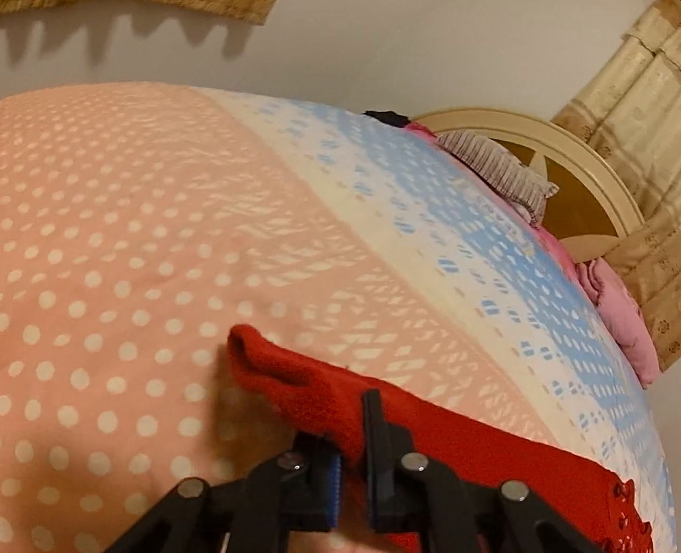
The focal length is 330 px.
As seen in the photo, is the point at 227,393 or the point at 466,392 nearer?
the point at 227,393

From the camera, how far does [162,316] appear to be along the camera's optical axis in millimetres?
142

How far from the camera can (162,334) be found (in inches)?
5.34

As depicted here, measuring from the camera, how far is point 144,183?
199mm

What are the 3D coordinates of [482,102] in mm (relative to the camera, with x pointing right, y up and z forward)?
(764, 992, 1506)

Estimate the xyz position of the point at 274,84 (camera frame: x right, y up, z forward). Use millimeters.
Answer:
(-336, 980, 1424)

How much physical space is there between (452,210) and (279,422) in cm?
54.2

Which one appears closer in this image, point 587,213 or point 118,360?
point 118,360

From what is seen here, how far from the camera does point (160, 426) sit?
0.11 m

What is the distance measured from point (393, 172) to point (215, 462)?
0.51 m

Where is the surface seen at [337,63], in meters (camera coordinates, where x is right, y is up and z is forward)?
(-0.032, 1.226, 1.583)

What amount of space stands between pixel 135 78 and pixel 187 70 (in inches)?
8.88

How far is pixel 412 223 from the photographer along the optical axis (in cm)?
40.2

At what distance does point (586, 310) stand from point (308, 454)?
1.09 m

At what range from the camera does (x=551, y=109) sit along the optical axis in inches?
51.64

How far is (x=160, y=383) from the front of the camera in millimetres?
119

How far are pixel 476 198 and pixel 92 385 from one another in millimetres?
947

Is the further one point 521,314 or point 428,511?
point 521,314

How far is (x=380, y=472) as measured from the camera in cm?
6.8

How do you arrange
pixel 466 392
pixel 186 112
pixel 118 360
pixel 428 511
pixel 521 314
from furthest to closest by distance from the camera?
pixel 521 314 > pixel 186 112 > pixel 466 392 > pixel 118 360 > pixel 428 511

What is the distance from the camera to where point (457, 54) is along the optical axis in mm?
1491

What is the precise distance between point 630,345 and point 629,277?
0.52 meters

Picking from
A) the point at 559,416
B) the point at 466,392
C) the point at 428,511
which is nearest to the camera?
the point at 428,511
